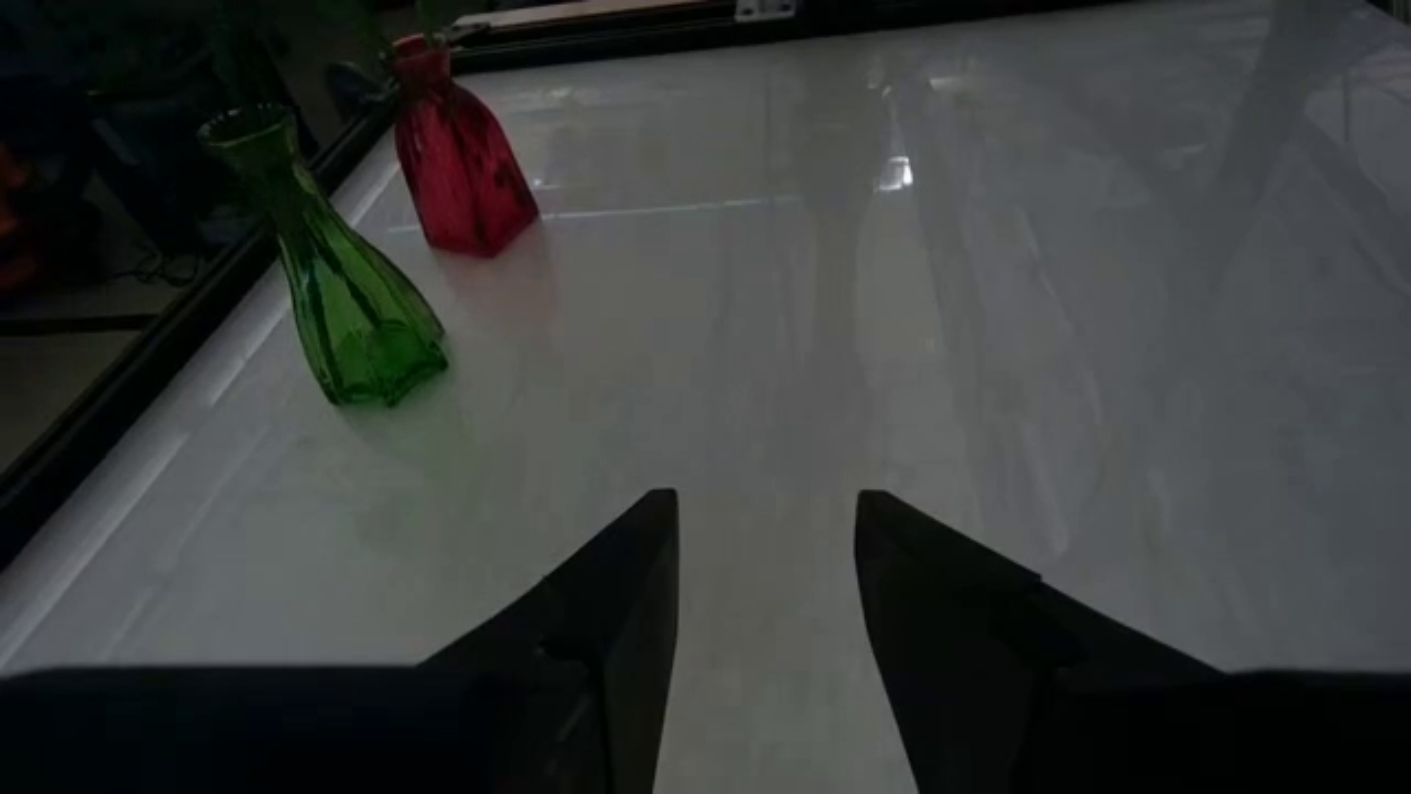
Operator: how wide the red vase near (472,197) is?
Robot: About 0.06 meters
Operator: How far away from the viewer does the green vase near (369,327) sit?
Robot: About 0.30 meters
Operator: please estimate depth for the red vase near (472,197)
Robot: About 0.39 meters
